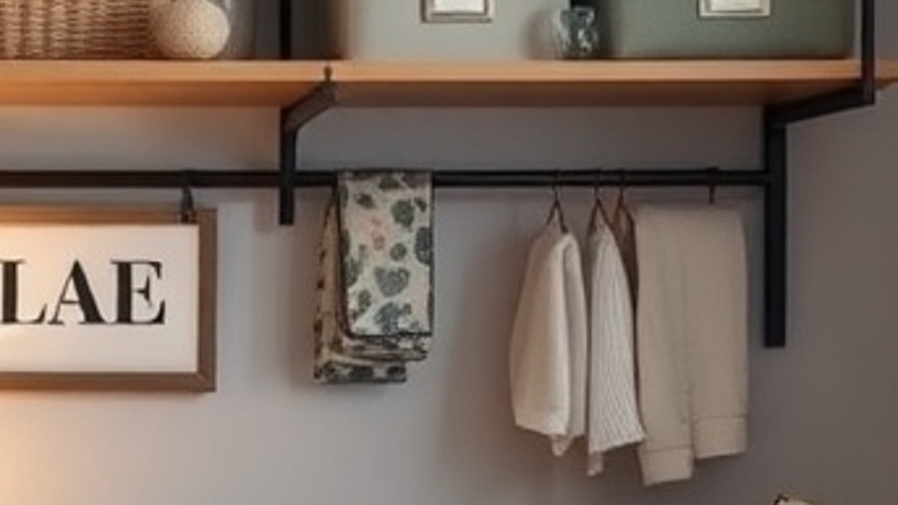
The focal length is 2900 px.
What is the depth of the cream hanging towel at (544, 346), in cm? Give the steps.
Endpoints: (557, 207), (557, 455)
Physical size ≈ 30.3 cm
Size in the image = 455 − 207 = 248 px
Distance = focal length × physical size / size in the image = 2900 × 30.3 / 248 = 354.3 cm
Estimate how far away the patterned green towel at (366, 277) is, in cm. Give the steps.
Endpoints: (374, 172), (373, 384)
Physical size ≈ 25.8 cm
Size in the image = √((374 − 373)² + (384 − 172)²) = 212 px
Distance = focal length × physical size / size in the image = 2900 × 25.8 / 212 = 352.9 cm
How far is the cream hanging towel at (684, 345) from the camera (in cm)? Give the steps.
Endpoints: (682, 205), (689, 479)
Physical size ≈ 33.9 cm
Size in the image = √((689 − 682)² + (479 − 205)²) = 274 px
Distance = focal length × physical size / size in the image = 2900 × 33.9 / 274 = 358.8 cm
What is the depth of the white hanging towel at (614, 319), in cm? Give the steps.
Endpoints: (600, 202), (600, 467)
Physical size ≈ 32.3 cm
Size in the image = 467 − 202 = 265 px
Distance = focal length × physical size / size in the image = 2900 × 32.3 / 265 = 353.5 cm
